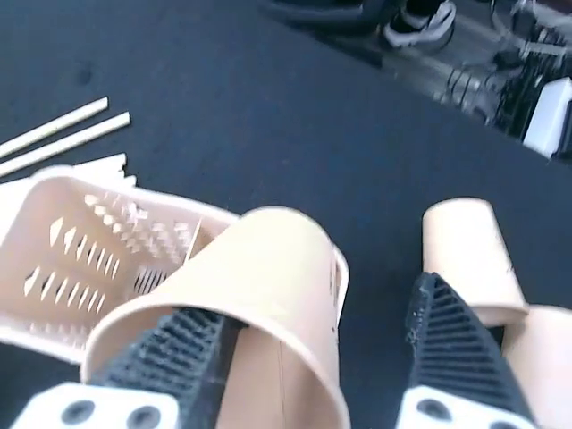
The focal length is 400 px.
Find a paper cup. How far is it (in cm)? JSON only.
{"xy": [466, 252], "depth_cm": 29.7}
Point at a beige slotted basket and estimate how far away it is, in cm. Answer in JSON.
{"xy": [88, 246], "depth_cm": 24.5}
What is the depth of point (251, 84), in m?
0.396
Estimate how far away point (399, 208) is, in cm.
36.7
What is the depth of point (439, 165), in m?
0.383
